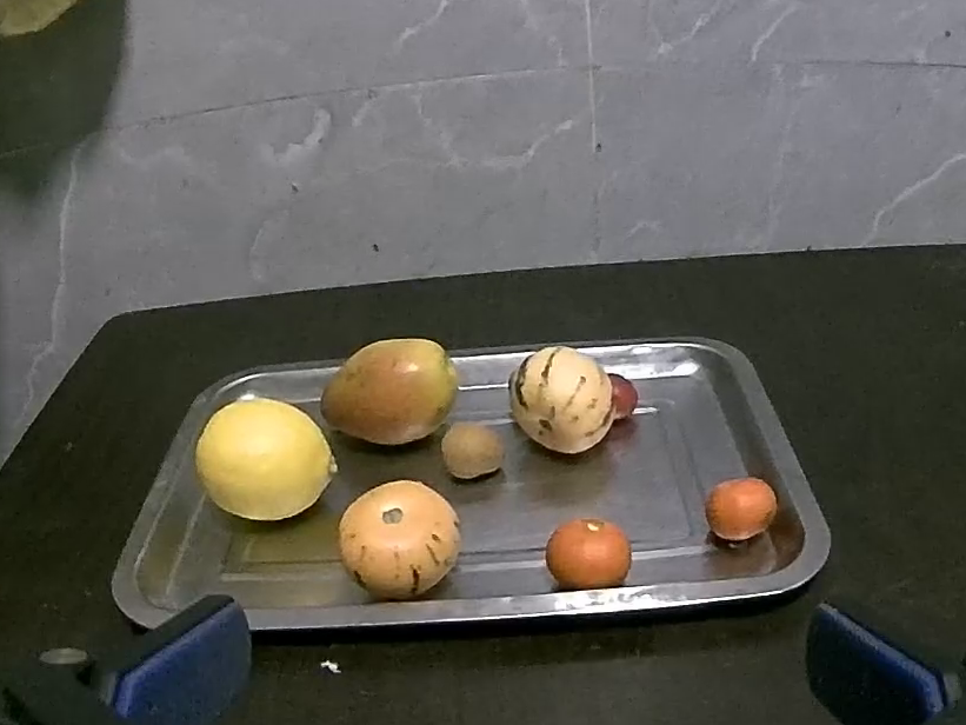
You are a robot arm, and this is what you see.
Operator: Which lies at a shorter distance from the camera: the pale squash or the tray?
Robot: pale squash
Operator: How far is the orange at x=588, y=551 away from the lemon at x=262, y=460 (cm)? Number only.
Robot: 14.4
Operator: Judging by the image, how wide do you think the lemon is (cm)? Number only.
Robot: 6.1
Operator: Looking at the picture, what's the actual width of the mango (cm)? Number only.
Robot: 6.5
